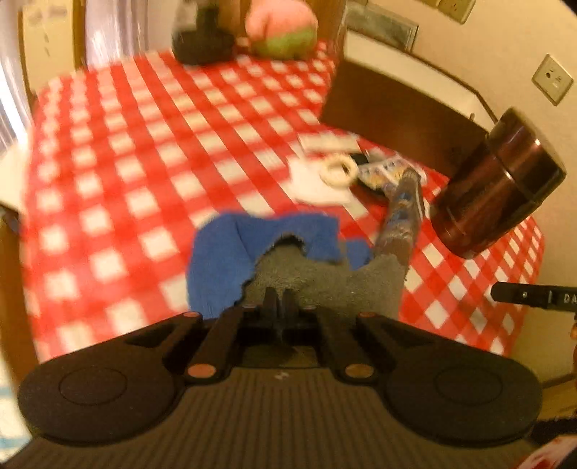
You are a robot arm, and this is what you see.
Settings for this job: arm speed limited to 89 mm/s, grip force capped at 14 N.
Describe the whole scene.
A table covered in a red and white checked pattern holds a blue cloth, a grey-green cloth, a shiny brown cylinder and a box, with a few smaller things among them. A dark gripper reaches in from the bottom of the view, and a dark fork-shaped tool pokes in from the right. Beige wall with switch or socket plates can be seen at the upper right.

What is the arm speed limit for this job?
The arm speed limit is 89 mm/s.

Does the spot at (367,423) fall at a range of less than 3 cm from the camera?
Nope

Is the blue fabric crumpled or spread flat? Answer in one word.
Crumpled

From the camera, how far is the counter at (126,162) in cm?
Approximately 27.4 cm

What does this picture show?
A dark gripper is over a checked table with bunched cloth and several other items on it.

